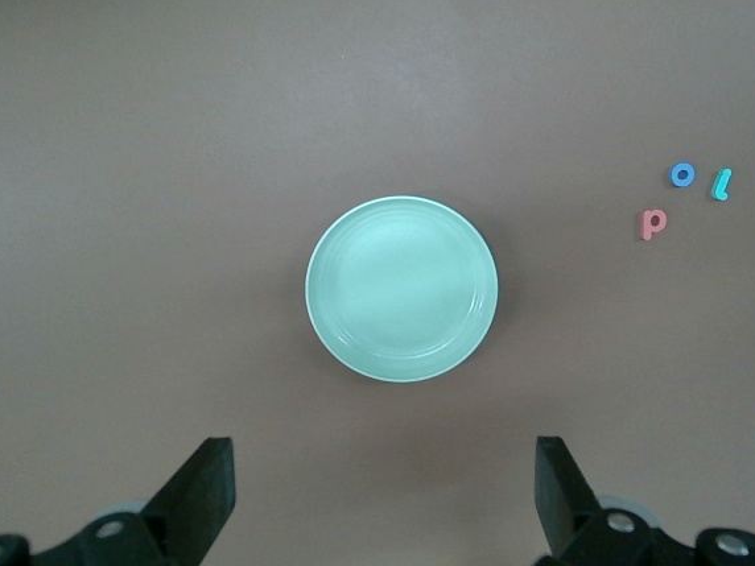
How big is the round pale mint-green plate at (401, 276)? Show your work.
Actual span: about 19.7 cm
Edge pixels: (305, 289), (496, 289)
Span in the image = 496 - 305 = 191 px
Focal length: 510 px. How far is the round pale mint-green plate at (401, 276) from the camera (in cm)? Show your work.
Depth = focal length * actual span / span in the image = 510 * 19.7 / 191 = 52.6 cm
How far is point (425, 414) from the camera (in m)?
0.581
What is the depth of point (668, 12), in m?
0.509
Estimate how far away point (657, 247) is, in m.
0.553
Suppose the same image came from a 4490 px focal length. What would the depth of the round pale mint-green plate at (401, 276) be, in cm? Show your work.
Depth = focal length * actual span / span in the image = 4490 * 19.7 / 191 = 463.1 cm
